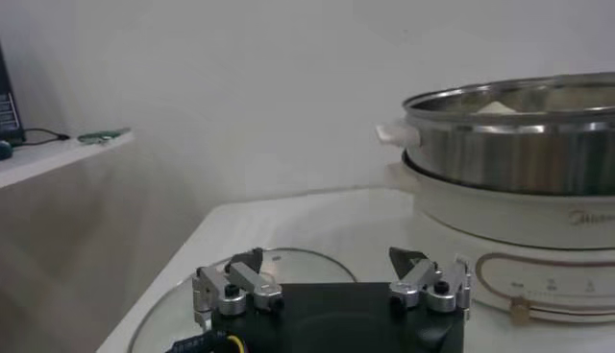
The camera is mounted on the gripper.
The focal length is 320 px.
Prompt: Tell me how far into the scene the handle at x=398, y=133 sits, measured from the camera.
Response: Estimated at 14.6 in.

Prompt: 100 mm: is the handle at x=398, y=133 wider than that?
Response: No.

